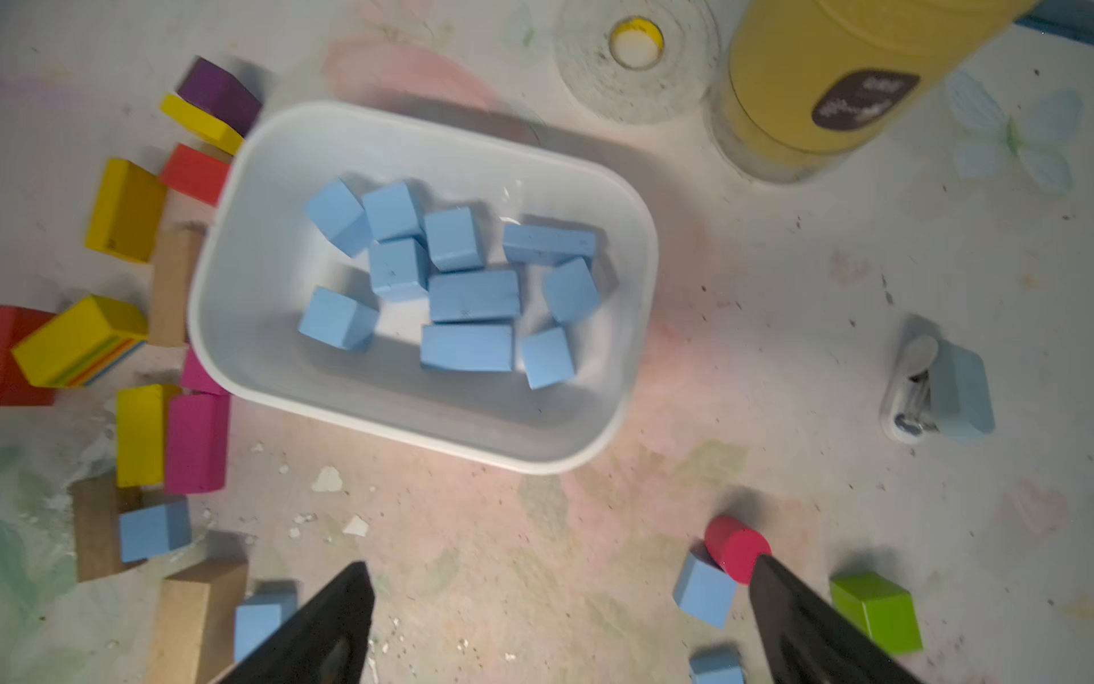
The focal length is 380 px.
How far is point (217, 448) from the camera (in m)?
0.258
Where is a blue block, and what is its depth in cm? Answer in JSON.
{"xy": [465, 345], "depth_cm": 25.6}
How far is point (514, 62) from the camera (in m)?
0.301
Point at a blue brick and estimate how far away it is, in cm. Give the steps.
Position in the image: (571, 293)
Edge pixels: (547, 302), (594, 282)
Span in the image = sqrt((594 - 547)^2 + (302 - 282)^2) = 51 px
Actual span: about 3.2 cm
Depth = focal length * actual span / span in the image = 380 * 3.2 / 51 = 23.8 cm
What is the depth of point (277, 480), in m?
0.264
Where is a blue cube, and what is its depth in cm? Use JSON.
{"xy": [339, 321], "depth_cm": 24.5}
